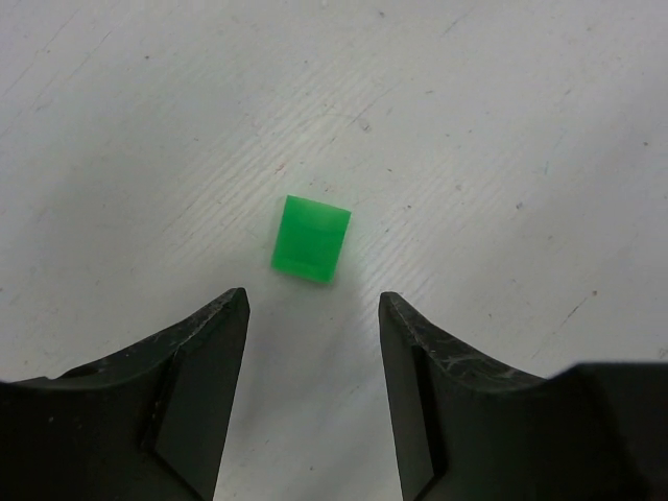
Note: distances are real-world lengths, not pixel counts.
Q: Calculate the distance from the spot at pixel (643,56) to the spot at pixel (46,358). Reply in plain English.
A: Somewhere around 29.1 cm.
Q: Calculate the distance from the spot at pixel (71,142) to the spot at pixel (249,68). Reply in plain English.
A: Somewhere around 7.7 cm.
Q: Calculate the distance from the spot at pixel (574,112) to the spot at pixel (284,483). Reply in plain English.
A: Somewhere around 21.1 cm.
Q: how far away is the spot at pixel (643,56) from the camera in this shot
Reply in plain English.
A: It's 18.4 cm away.
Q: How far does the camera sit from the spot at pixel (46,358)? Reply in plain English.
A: It's roughly 16.5 cm from the lens.
